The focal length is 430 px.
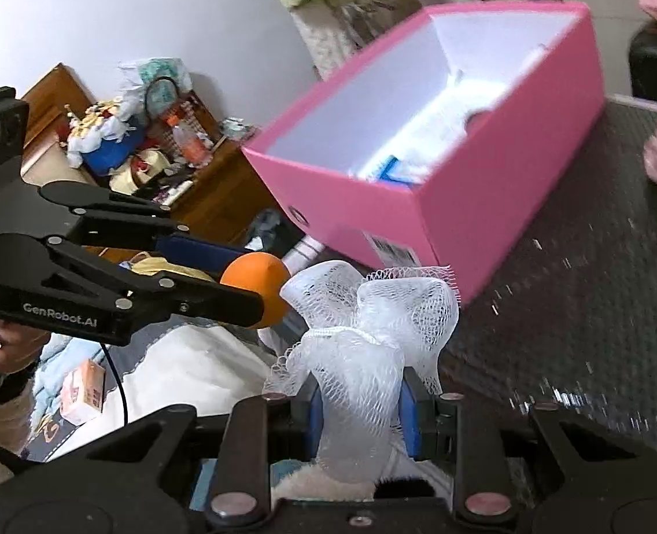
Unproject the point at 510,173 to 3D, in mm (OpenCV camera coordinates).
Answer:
(123, -65, 270)

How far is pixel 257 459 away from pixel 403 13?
1.537 meters

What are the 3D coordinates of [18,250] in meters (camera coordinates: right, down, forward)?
(-0.142, -0.009, 0.160)

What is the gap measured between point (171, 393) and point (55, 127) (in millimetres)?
981

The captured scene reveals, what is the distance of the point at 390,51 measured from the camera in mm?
424

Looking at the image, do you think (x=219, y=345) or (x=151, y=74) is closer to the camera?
(x=219, y=345)

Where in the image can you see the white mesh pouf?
(366, 338)

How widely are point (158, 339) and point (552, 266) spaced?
0.809m

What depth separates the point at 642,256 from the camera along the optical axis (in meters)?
0.236

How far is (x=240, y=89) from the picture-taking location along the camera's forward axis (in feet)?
4.876

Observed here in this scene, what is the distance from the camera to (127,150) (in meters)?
1.160

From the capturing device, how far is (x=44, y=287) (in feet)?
0.487

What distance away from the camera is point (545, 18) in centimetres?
32.7

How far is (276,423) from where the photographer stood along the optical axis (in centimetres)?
10.0

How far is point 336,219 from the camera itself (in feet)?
1.059

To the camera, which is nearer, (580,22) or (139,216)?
(139,216)

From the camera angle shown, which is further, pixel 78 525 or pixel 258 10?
pixel 258 10

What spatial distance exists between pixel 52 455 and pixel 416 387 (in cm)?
105.4
